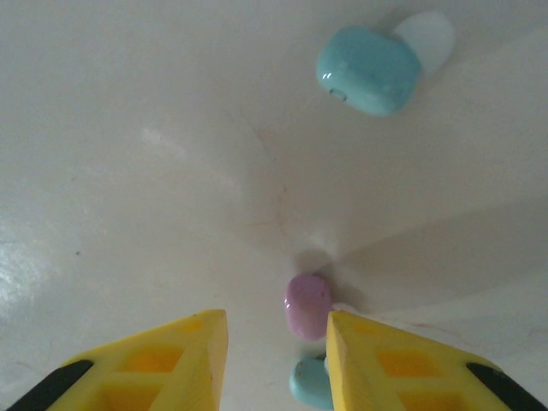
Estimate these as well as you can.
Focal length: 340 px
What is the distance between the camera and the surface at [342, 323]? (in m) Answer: 0.081 meters
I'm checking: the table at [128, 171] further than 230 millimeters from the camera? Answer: No
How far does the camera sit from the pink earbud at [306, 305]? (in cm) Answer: 10.4 centimeters
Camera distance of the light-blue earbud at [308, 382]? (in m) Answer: 0.120 meters
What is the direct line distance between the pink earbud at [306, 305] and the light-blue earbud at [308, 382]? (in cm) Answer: 3.7 centimeters
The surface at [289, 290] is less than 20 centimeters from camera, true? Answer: Yes
